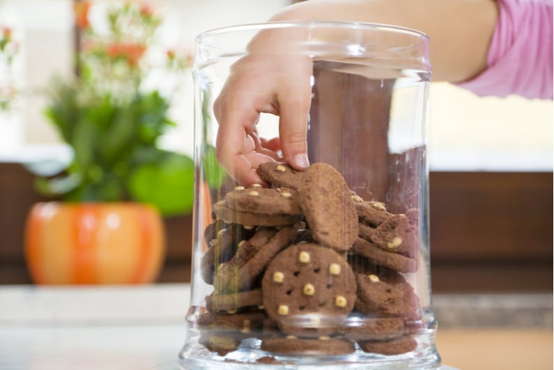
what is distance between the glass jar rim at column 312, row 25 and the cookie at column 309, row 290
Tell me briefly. Approximately 15.5 cm.
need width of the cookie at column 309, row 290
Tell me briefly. Somewhere near 5.2 cm.
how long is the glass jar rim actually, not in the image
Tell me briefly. 13.6 cm end to end.
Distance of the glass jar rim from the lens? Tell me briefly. Approximately 64.0 cm.
